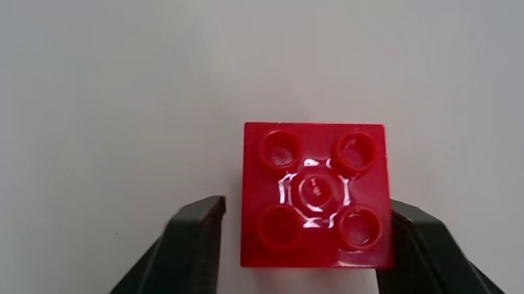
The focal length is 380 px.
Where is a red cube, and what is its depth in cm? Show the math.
Location: (317, 205)
Opposite edges: (243, 194), (388, 195)
Size in pixels = sqrt((388 - 243)^2 + (195 - 194)^2) = 145 px
True size ≈ 3.2 cm
Depth = focal length * true size / size in pixels = 380 * 3.2 / 145 = 8.4 cm
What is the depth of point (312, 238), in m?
0.08
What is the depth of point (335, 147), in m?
0.08
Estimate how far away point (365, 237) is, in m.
0.08
